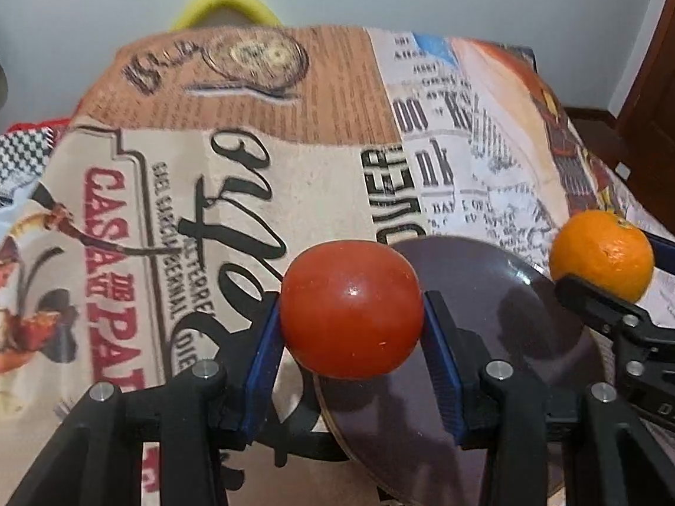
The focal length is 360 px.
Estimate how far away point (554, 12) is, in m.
1.246
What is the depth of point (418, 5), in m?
1.130
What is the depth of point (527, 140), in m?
0.360
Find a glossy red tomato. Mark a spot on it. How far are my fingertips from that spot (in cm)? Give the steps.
Where the fingertips would meet: pixel (354, 302), depth ≈ 13.1 cm
Glossy red tomato: pixel (351, 297), depth ≈ 9.5 cm
Forward = object depth − fingertip depth = 9.5 − 13.1 = -3.6 cm
Right of the fingertips ≈ -0.1 cm
Down from the fingertips ≈ -1.1 cm
Total distance = √(forward² + right² + down²) = √((-3.6)² + (-0.1)² + (-1.1)²) = 3.8 cm
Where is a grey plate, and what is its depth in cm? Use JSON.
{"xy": [384, 420], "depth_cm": 16.3}
